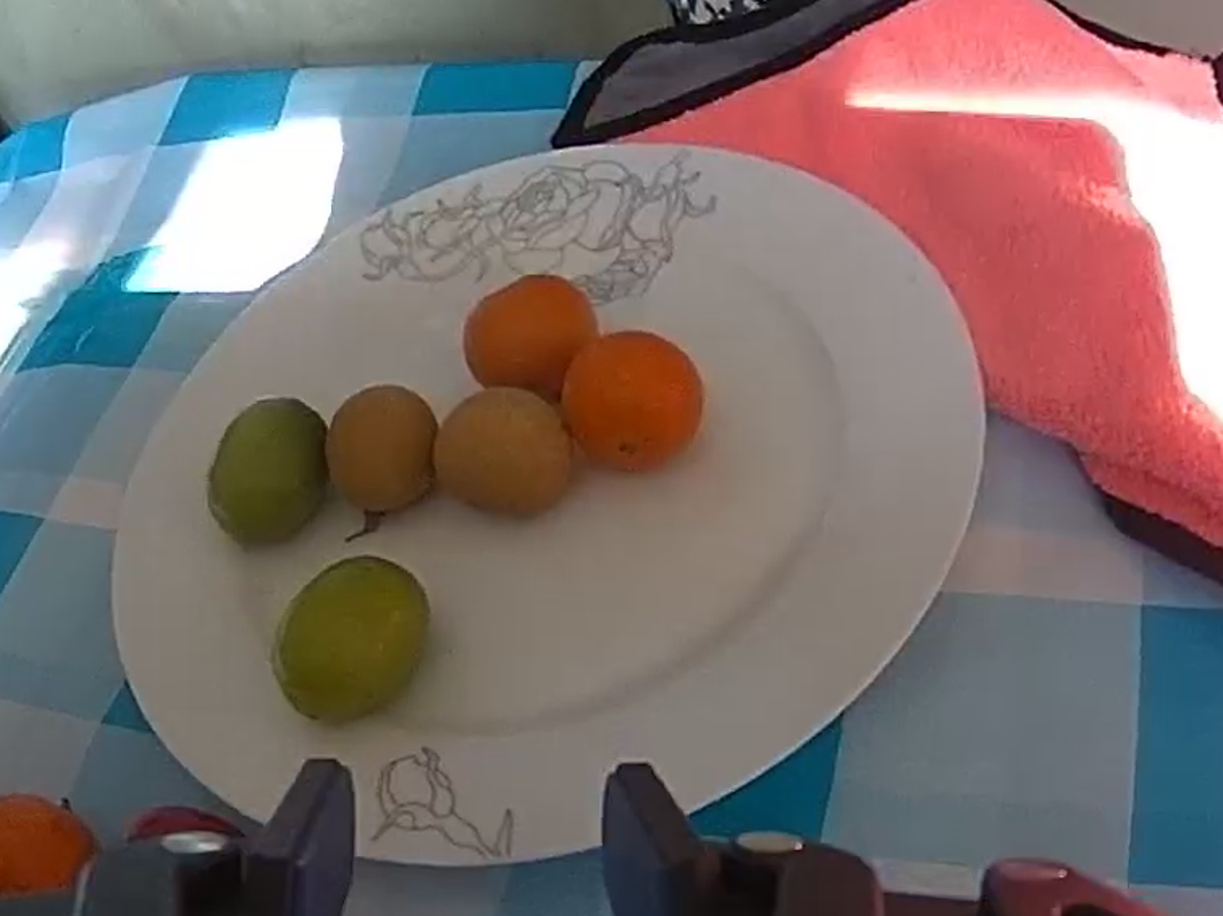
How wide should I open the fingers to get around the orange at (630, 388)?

30 mm

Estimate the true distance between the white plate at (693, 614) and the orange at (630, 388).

49 mm

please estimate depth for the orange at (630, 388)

247 mm

